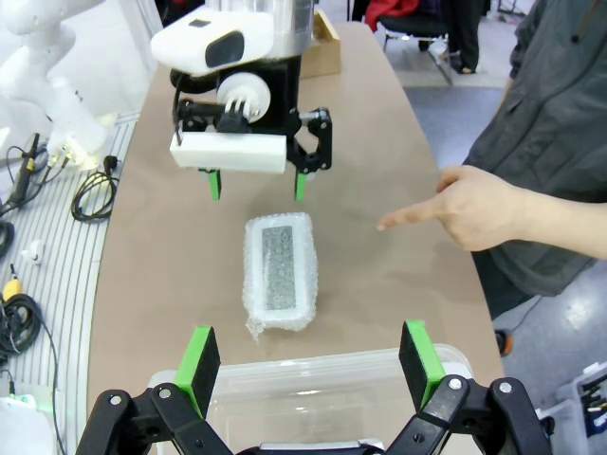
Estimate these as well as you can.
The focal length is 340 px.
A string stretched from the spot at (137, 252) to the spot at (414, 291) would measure forty-four centimetres.
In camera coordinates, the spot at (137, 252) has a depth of fifty-three centimetres.
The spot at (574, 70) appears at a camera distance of thirty-three centimetres.
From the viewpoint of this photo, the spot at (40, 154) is eighty-nine centimetres away.
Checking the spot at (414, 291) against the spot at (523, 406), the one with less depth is the spot at (523, 406).
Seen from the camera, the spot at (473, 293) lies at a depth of forty-five centimetres.
